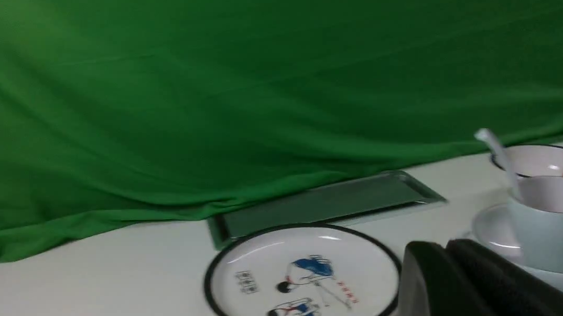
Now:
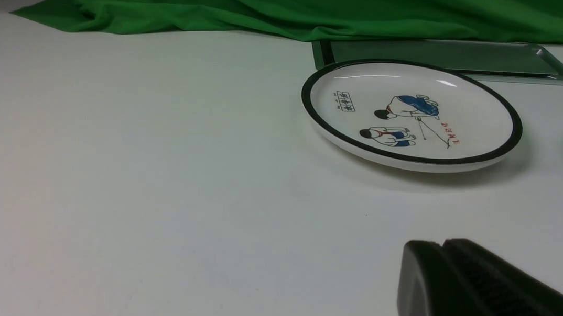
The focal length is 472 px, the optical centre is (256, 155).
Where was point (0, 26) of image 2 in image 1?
out of view
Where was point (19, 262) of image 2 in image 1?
out of view
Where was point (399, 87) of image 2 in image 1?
[292, 252]
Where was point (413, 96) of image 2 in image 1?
[307, 258]
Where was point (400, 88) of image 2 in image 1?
[293, 252]
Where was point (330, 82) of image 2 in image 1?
[227, 267]
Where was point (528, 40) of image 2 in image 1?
[391, 167]
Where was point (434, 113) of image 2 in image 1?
[329, 272]
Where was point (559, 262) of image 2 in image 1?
out of view
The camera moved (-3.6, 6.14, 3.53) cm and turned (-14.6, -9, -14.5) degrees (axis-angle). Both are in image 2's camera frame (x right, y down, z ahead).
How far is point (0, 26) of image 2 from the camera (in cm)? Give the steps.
In image 1: out of view, so can't triangulate
Depth by eye ≈ 59.7 cm
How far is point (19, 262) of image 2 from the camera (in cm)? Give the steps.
In image 1: out of view, so can't triangulate
Depth by eye ≈ 29.1 cm
